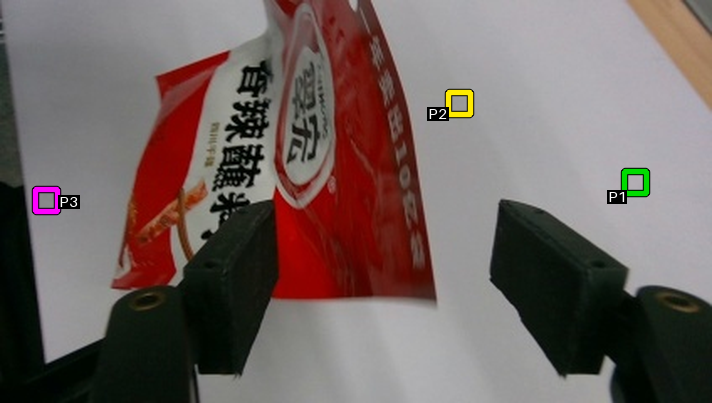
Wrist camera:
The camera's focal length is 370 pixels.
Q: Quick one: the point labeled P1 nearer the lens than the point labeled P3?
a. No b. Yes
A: a. No
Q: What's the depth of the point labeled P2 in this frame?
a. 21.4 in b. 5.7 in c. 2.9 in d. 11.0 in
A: d. 11.0 in
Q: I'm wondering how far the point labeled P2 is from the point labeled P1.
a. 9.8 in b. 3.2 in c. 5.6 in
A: c. 5.6 in
